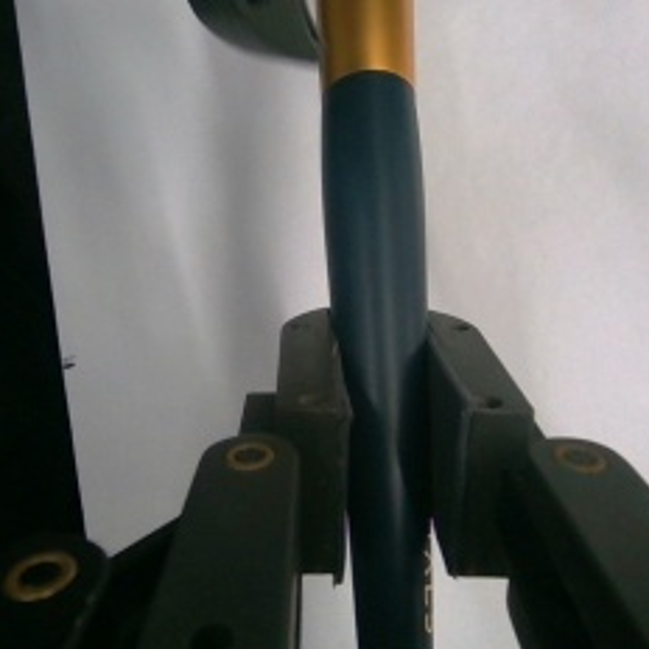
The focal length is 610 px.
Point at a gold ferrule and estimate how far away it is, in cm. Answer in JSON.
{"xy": [381, 46], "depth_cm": 9.0}
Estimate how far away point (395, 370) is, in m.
0.087
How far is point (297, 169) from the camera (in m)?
0.184
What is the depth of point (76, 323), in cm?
16.8
